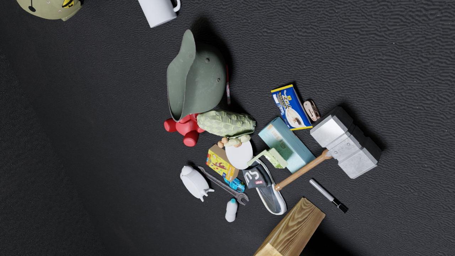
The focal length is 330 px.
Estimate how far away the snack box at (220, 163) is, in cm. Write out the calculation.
Edge pixels: (208, 151), (237, 174)
True size across the line of sight ≈ 14.4 cm
Apparent size = √((237 - 208)² + (174 - 151)²) = 37 px
Depth = focal length × true size / apparent size = 330 × 14.4 / 37 = 128.4 cm
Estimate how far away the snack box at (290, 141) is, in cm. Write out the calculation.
Edge pixels: (267, 124), (303, 166)
True size across the line of sight ≈ 16.8 cm
Apparent size = √((303 - 267)² + (166 - 124)²) = 55 px
Depth = focal length × true size / apparent size = 330 × 16.8 / 55 = 100.8 cm
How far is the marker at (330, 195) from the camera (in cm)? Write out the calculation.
Edge pixels: (310, 179), (347, 211)
True size across the line of sight ≈ 15.1 cm
Apparent size = √((347 - 310)² + (211 - 179)²) = 49 px
Depth = focal length × true size / apparent size = 330 × 15.1 / 49 = 101.7 cm
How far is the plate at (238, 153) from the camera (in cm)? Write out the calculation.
Edge pixels: (242, 135), (242, 169)
True size across the line of sight ≈ 12.0 cm
Apparent size = 169 - 135 = 34 px
Depth = focal length × true size / apparent size = 330 × 12.0 / 34 = 116.5 cm
